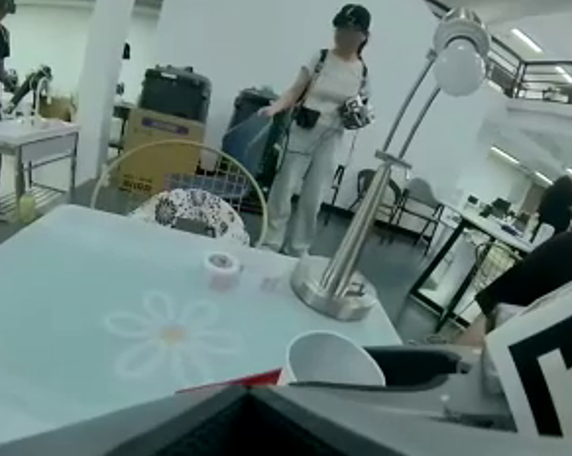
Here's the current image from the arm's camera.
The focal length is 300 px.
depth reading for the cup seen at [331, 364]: 0.22 m
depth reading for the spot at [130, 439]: 0.06 m
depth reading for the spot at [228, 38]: 2.55 m
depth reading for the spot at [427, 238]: 3.53 m
